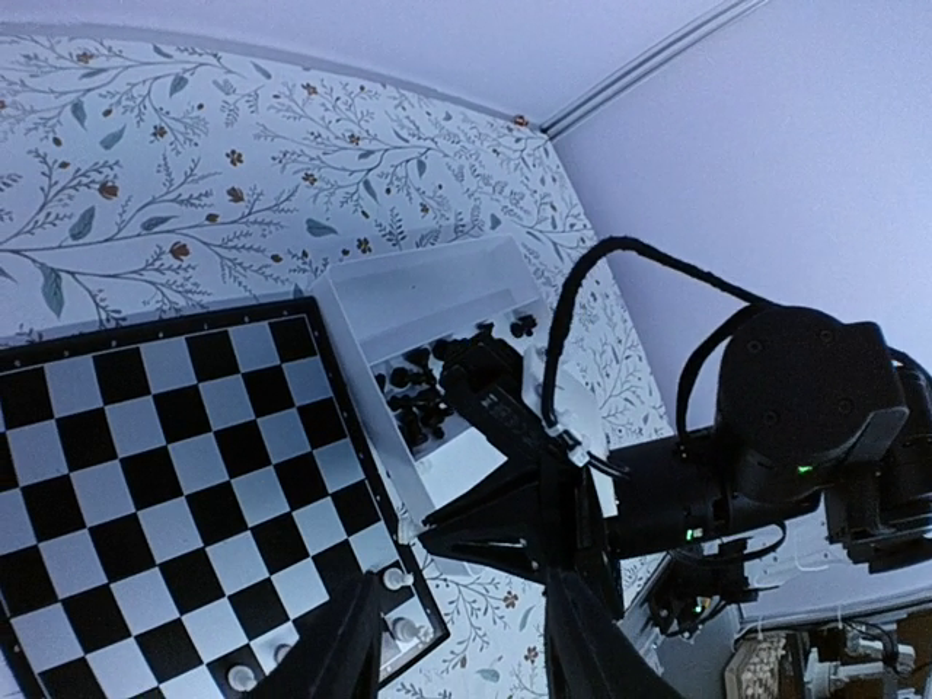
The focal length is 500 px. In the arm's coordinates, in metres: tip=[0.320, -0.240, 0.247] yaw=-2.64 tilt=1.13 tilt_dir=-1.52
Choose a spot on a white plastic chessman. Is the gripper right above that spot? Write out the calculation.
White plastic chessman: pixel (241, 676)
Spot straight below the gripper: (200, 570)
Gap right in the image: about 0.029 m
Gap up in the image: about -0.062 m
Image right, in the arm's axes = (cos(yaw), sin(yaw)) = (cos(-2.64), sin(-2.64)) = (-0.877, -0.481)
Image up, in the arm's axes = (-sin(yaw), cos(yaw)) = (0.481, -0.877)
Move = gap right * image right + gap up * image up = 0.029 * (-0.877, -0.481) + (-0.062) * (0.481, -0.877) = (-0.055, 0.040) m
Goal = tip + move = (0.320, -0.240) + (-0.055, 0.040) = (0.265, -0.200) m
Length of the move = sqrt((-0.055)^2 + 0.040^2) = 0.068 m
Lined up (within 0.02 m)? 0.068 >= 0.02, so no
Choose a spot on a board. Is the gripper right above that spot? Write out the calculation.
Board: pixel (192, 488)
Spot straight below the gripper: (200, 570)
Gap right in the image: about -0.011 m
Gap up in the image: about 0.047 m
Image right, in the arm's axes = (cos(yaw), sin(yaw)) = (cos(-2.64), sin(-2.64)) = (-0.877, -0.481)
Image up, in the arm's axes = (-sin(yaw), cos(yaw)) = (0.481, -0.877)
Move = gap right * image right + gap up * image up = -0.011 * (-0.877, -0.481) + 0.047 * (0.481, -0.877) = (0.032, -0.036) m
Goal = tip + move = (0.320, -0.240) + (0.032, -0.036) = (0.352, -0.276) m
Length of the move = sqrt(0.032^2 + (-0.036)^2) = 0.048 m
Lined up (within 0.02 m)? 0.048 >= 0.02, so no
